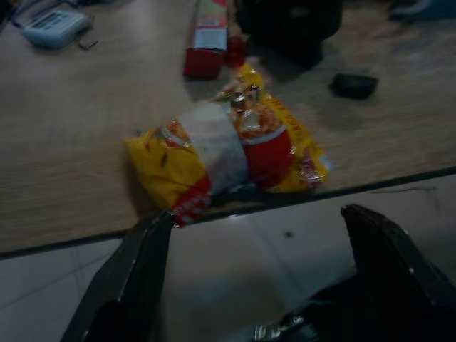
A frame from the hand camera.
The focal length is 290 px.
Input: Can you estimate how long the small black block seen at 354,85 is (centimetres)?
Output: 4.4cm, roughly.
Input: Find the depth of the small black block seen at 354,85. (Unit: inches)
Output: About 11.4in.
